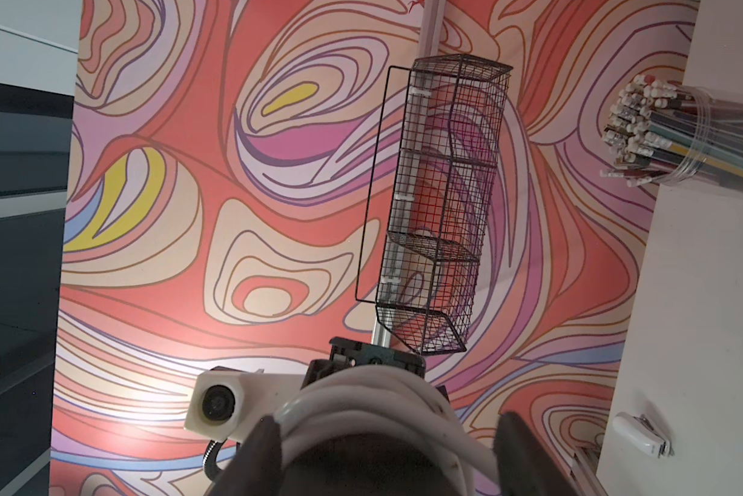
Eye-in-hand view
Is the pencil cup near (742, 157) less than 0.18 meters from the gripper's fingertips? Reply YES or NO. NO.
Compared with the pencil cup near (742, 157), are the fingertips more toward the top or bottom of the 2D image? Bottom.
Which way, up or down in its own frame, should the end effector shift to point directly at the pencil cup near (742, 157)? Down.
